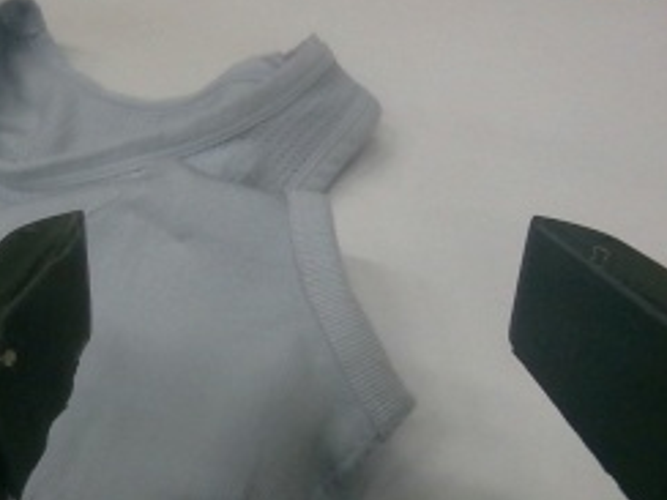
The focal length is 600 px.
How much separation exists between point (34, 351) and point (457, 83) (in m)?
0.288

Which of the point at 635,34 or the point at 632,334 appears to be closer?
the point at 632,334

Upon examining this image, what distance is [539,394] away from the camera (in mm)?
201

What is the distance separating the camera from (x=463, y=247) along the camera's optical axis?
24.2 cm

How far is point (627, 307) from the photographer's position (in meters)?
0.079

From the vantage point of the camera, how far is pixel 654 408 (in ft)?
0.249

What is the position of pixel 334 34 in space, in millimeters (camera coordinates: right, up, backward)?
(0, 127, -347)

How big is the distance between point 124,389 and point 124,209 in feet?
0.261

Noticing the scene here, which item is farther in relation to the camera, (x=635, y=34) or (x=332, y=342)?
(x=635, y=34)

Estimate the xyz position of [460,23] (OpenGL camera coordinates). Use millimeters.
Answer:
(75, 136, -364)

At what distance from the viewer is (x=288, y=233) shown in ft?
0.664

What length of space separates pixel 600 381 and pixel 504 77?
269 millimetres

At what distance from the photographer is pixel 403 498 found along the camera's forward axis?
6.90 inches

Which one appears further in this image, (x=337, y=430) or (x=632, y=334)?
(x=337, y=430)

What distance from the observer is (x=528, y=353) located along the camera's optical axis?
0.324ft

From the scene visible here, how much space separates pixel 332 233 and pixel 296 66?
0.099 meters

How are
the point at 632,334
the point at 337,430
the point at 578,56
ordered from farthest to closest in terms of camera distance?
the point at 578,56
the point at 337,430
the point at 632,334

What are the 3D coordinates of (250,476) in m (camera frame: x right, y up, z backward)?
(-0.022, -0.060, -0.157)

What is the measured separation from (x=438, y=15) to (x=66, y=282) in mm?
342

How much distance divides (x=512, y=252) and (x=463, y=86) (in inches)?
4.51

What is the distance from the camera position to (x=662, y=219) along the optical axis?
10.24 inches

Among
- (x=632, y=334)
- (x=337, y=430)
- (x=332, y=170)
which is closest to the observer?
(x=632, y=334)

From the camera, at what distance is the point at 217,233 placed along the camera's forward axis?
20.6 cm
